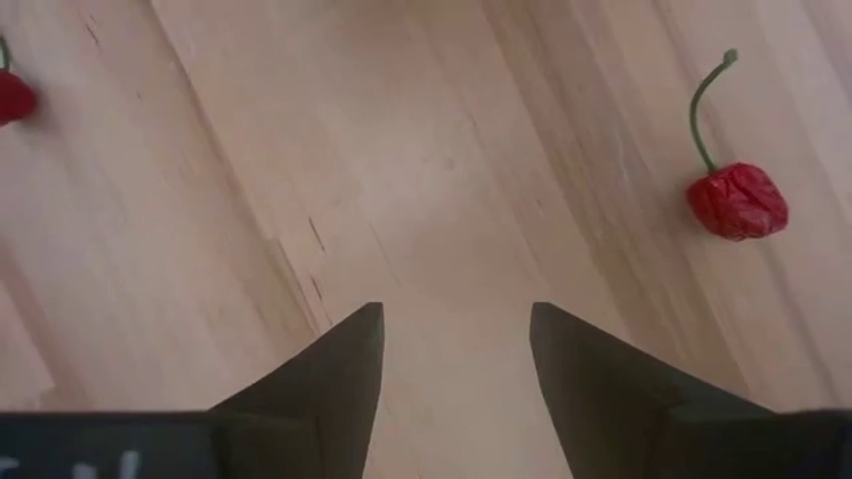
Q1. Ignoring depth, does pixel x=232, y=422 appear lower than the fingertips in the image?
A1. Yes.

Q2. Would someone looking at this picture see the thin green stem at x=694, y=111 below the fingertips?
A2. No.

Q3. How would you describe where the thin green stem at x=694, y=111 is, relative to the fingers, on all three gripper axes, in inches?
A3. Shift 2.9 inches right, 1.9 inches up and 1.7 inches forward.

